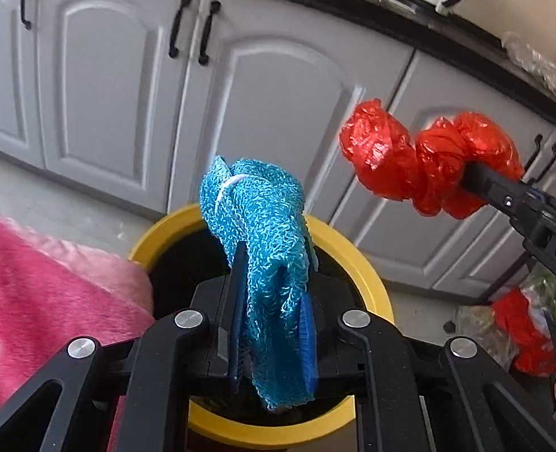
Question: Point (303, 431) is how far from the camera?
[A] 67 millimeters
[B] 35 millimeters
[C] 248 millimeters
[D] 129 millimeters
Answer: C

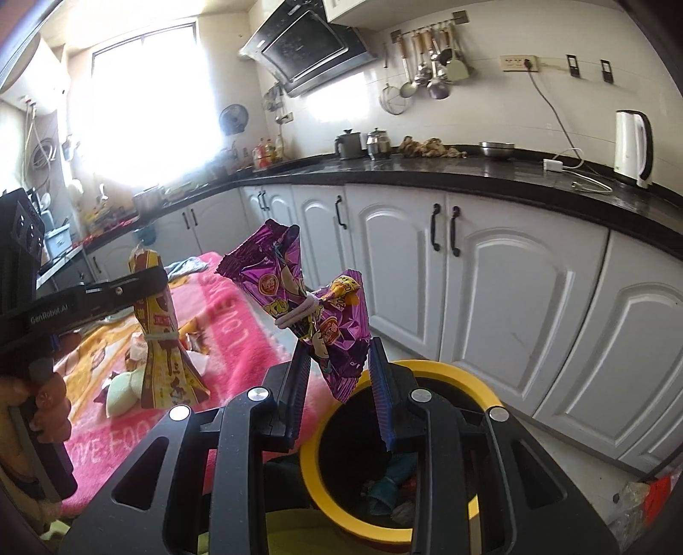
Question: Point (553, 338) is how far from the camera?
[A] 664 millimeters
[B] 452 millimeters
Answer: B

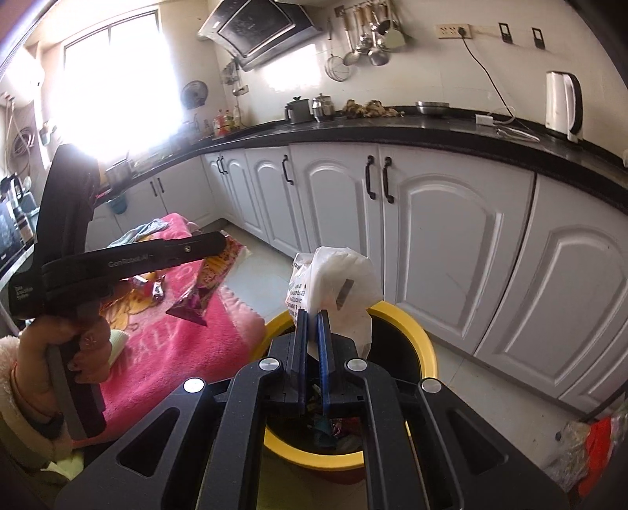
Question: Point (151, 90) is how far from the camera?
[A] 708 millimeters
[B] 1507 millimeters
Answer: B

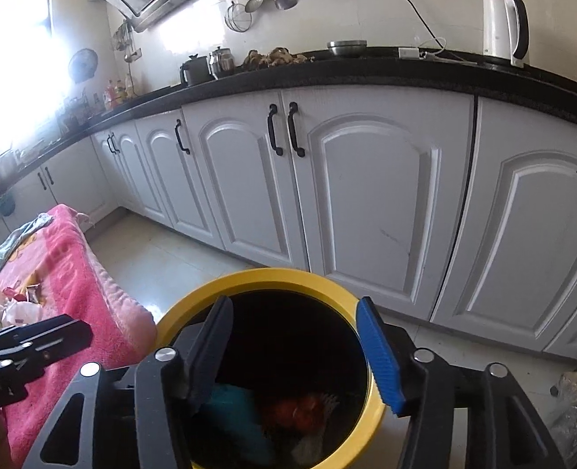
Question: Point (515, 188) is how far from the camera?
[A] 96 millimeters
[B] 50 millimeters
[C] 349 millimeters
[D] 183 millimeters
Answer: C

